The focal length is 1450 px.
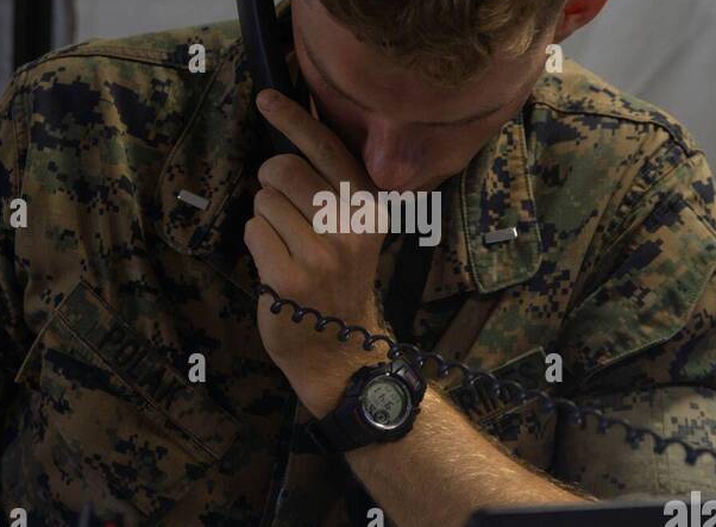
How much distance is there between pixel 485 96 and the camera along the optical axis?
1182 mm

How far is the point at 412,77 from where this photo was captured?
1153mm

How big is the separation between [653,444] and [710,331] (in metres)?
0.15

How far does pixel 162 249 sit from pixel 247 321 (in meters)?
0.11

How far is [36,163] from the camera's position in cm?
139

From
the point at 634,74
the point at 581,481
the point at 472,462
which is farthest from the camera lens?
the point at 634,74

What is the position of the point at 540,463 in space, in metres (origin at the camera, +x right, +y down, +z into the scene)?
(0.18, 0.20, 1.43)

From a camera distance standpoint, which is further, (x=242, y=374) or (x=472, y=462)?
(x=242, y=374)

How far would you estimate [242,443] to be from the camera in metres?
1.41

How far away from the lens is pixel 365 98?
3.87 ft

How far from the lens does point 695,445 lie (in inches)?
51.2

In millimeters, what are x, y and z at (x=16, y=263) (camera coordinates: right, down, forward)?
(-328, 0, 1396)

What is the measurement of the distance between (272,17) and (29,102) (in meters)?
0.26

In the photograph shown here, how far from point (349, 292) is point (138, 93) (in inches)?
14.2

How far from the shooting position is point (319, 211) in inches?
48.6

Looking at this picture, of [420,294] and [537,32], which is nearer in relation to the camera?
[537,32]

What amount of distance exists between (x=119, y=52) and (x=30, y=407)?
365 millimetres

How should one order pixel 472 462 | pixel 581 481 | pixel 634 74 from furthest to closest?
pixel 634 74 > pixel 581 481 > pixel 472 462

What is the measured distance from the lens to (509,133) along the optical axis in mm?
1475

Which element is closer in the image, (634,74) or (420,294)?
(420,294)

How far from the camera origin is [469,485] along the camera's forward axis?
44.3 inches

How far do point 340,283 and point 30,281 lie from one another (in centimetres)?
34

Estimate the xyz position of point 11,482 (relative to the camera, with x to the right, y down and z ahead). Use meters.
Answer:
(-0.35, 0.22, 1.45)
